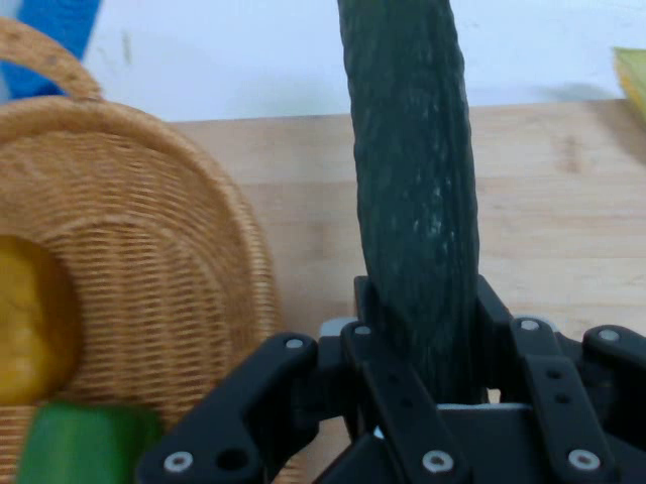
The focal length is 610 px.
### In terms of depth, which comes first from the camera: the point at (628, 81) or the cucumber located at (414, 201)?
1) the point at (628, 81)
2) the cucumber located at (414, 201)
2

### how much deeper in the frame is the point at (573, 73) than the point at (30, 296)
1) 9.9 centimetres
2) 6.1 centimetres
2

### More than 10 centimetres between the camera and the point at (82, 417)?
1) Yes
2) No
1

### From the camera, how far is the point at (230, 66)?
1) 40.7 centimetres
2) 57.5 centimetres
1

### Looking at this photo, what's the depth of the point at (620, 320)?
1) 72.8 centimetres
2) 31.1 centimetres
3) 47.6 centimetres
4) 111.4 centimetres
2

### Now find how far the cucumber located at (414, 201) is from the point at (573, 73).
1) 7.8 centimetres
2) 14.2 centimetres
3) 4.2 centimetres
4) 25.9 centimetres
4

